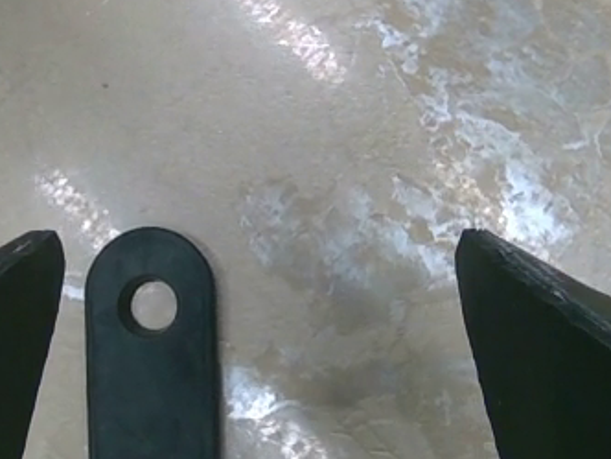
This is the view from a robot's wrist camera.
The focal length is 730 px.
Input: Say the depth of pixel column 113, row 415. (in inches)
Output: 8.9in.
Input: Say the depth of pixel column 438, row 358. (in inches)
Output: 8.7in.
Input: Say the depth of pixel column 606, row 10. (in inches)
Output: 8.7in.
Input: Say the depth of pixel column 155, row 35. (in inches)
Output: 9.3in.
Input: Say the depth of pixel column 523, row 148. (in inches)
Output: 8.7in.
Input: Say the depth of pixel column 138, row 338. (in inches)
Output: 8.9in.
